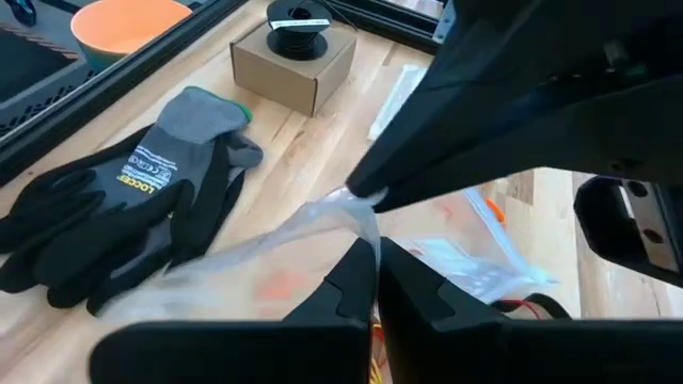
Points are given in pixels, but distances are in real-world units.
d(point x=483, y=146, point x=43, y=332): 295 mm
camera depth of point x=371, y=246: 95 mm
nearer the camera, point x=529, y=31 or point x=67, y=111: Point x=529, y=31
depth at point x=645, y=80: 76 mm
